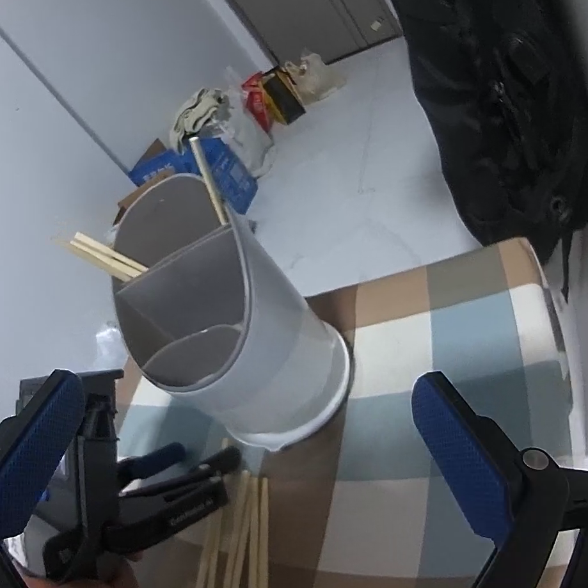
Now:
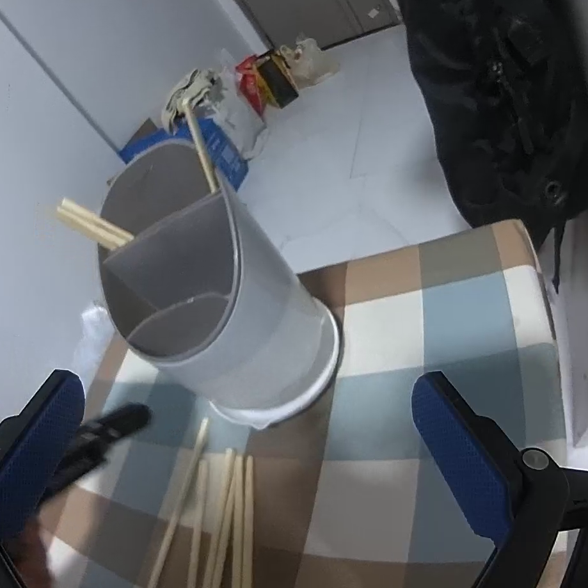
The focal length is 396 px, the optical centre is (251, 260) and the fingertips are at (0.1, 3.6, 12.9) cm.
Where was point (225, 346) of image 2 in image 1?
[239, 374]
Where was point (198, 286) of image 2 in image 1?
[210, 317]
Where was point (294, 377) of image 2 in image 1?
[307, 400]
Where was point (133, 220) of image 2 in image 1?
[144, 248]
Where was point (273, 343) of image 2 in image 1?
[286, 369]
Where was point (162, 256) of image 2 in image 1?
[174, 288]
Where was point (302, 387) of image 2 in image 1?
[315, 410]
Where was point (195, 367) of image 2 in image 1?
[210, 395]
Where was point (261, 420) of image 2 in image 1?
[275, 443]
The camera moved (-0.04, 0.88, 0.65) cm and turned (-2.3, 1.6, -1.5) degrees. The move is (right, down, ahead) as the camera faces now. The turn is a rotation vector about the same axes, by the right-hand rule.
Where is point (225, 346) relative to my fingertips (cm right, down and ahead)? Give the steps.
In image 1: (239, 374)
Lens distortion: too large to triangulate
Depth ≈ 20.9 cm
Right of the camera = (x - centre x) × depth / focal length = (225 - 251) × 20.9 / 396 = -1.4 cm
Down from the camera = (y - centre y) × depth / focal length = (346 - 260) × 20.9 / 396 = 4.5 cm
From the fingertips = (right, down, depth) - fingertips = (-1.4, 4.5, 20.9) - (0.1, 3.6, 12.9) = (-1.5, 0.9, 8.0) cm
Between the fingers? no
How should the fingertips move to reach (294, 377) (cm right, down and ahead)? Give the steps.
In image 1: (307, 400)
Lens distortion: small
Without the rotation = (307, 400) rotated by (2.3, -1.6, 1.5) degrees = (292, 383)
Parallax in y = 383 - 377 = 6 px, too small to triangulate
Depth ≈ 24.7 cm
Right of the camera ≈ 2.8 cm
Down from the camera ≈ 7.6 cm
From the fingertips = (right, down, depth) - fingertips = (2.8, 7.6, 24.7) - (0.1, 3.6, 12.9) = (2.7, 4.0, 11.8) cm
Between the fingers? no
